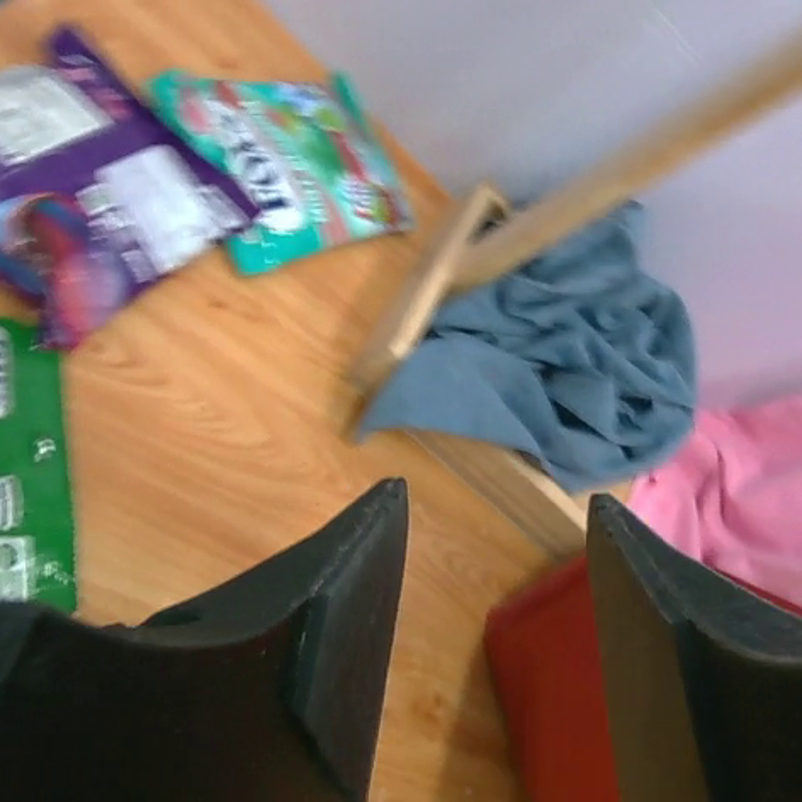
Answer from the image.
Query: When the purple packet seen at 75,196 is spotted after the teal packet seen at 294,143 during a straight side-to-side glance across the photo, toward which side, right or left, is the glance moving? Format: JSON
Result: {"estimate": "left"}
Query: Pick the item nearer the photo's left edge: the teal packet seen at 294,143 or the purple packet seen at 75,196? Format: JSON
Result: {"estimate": "the purple packet"}
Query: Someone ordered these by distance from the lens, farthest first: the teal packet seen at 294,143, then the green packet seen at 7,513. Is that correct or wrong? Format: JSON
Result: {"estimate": "correct"}
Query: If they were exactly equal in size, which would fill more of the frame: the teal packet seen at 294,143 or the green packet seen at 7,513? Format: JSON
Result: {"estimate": "the green packet"}
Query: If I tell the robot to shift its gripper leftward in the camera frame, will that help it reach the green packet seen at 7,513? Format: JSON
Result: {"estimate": "yes"}
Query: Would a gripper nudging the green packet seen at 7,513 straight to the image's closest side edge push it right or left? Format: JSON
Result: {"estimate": "left"}
